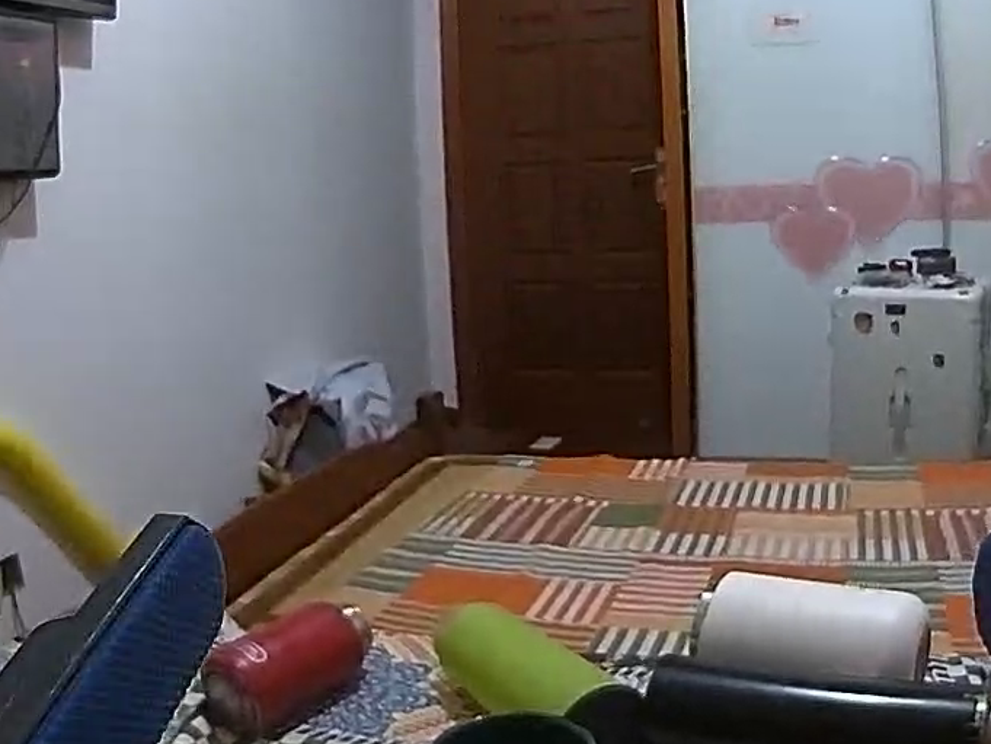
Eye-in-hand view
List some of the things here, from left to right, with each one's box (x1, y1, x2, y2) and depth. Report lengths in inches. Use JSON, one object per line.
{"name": "red can", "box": [202, 603, 371, 740], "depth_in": 19.1}
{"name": "white cylindrical bottle", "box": [690, 571, 931, 680], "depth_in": 19.6}
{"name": "white suitcase", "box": [829, 278, 991, 464], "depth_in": 76.0}

